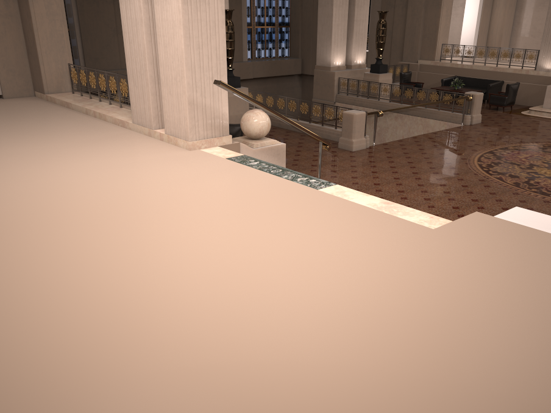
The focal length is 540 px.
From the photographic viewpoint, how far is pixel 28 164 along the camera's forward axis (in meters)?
7.11

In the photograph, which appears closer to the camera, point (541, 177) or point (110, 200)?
point (110, 200)

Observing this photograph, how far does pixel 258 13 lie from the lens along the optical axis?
976 inches

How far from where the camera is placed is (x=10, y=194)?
5.98 metres

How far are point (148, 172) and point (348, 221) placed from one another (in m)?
2.85

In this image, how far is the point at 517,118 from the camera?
15856 millimetres

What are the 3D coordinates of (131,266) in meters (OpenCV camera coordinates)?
(-1.15, 0.48, 4.28)

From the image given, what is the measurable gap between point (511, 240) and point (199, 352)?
122 inches

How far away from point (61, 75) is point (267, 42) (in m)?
14.8

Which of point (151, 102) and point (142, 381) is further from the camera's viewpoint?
point (151, 102)

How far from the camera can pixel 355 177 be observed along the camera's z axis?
10071mm

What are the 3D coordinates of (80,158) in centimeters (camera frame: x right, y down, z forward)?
(-263, -63, 742)

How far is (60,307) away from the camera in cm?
367

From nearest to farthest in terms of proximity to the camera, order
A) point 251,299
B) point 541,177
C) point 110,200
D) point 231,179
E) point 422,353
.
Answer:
point 422,353 → point 251,299 → point 110,200 → point 231,179 → point 541,177

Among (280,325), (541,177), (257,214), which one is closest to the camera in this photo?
(280,325)

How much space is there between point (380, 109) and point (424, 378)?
14836mm

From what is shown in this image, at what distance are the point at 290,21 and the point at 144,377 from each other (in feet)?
82.2

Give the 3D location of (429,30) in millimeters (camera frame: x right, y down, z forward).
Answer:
(5764, -6560, 20703)

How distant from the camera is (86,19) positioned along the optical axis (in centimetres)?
1945

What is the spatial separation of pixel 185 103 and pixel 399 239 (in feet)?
13.5

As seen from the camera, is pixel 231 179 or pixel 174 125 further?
pixel 174 125

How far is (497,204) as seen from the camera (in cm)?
865

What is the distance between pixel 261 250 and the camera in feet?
15.1
